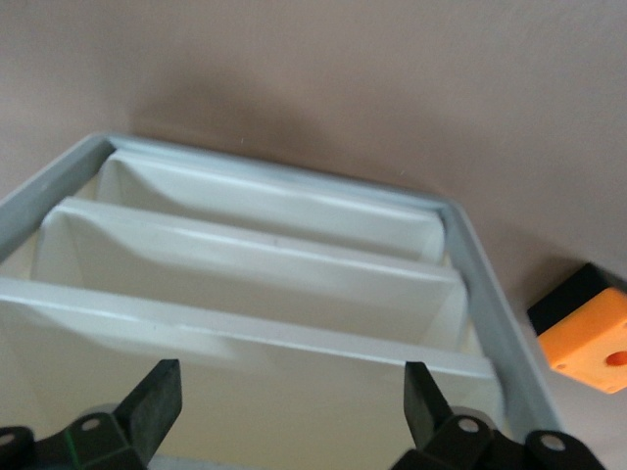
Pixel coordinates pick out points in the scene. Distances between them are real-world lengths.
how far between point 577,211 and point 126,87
353 mm
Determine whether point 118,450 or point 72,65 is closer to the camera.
point 118,450
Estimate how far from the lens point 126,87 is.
270 mm
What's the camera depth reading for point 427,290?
238 mm
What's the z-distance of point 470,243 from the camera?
257 mm
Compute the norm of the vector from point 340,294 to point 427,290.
55 mm
